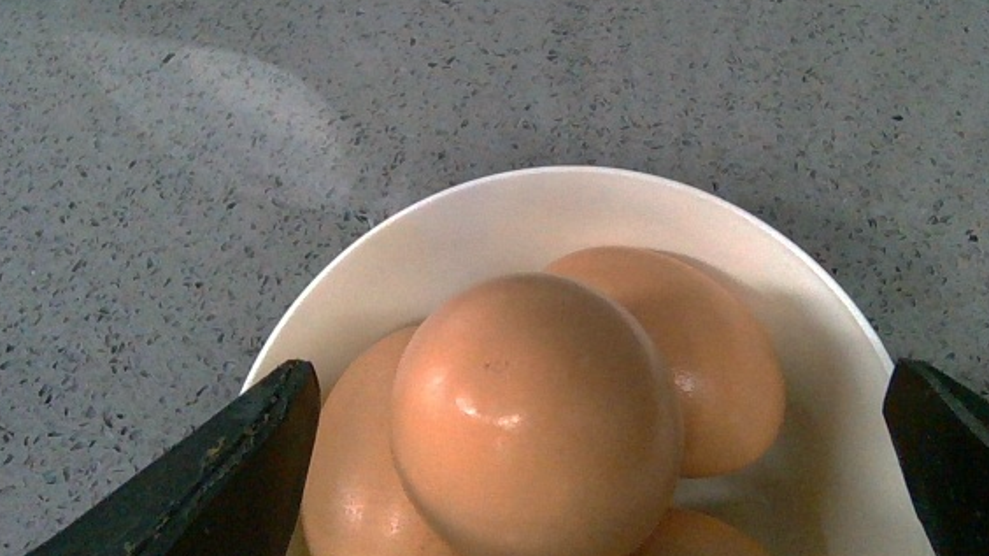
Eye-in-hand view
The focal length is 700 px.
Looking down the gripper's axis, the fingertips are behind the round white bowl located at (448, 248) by 1.9 inches.
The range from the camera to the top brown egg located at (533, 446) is 3.3 inches.
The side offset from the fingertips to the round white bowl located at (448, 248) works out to 1.0 inches left.
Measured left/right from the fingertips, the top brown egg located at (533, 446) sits 0.3 inches left.
